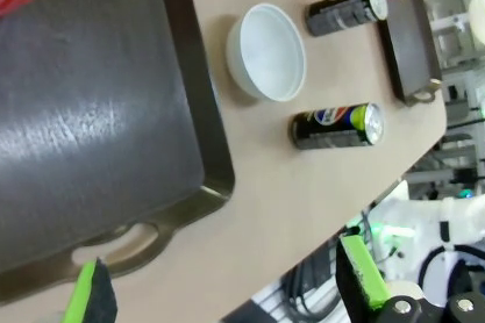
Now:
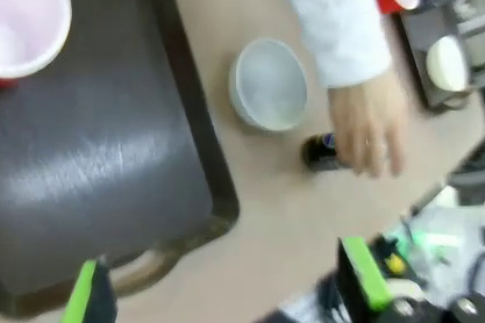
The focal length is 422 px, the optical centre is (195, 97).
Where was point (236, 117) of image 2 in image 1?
[231, 83]
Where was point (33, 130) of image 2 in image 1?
[16, 78]
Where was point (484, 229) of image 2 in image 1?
[442, 223]
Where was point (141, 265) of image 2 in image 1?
[128, 242]
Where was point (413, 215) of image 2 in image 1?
[371, 206]
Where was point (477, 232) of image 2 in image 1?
[434, 226]
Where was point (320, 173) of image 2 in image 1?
[307, 151]
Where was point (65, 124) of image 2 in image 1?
[53, 74]
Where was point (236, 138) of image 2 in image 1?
[229, 106]
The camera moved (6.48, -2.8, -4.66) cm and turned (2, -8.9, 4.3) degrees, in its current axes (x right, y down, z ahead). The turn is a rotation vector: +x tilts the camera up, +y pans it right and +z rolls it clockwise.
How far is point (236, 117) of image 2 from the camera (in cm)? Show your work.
Same point in image 1: (231, 83)
Lens distortion: small
Corrected for the turn = (231, 83) rotated by (-2, 8.9, -4.3) degrees = (298, 92)
Shift in x = 298 − 236 = 62 px
Pixels from centre = 298 − 195 = 103 px
Depth = (focal length × move right − pixels from centre × move ahead) ÷ shift = (422 × 6.48 − 103 × (-4.66)) ÷ 62 = (2734.56 − (-479.98)) ÷ 62 = 3214.54 ÷ 62 = 51.8 cm
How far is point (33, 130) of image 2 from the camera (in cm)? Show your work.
Same point in image 1: (16, 78)
Lens distortion: too large to triangulate
Estimated depth ≈ 39.8 cm
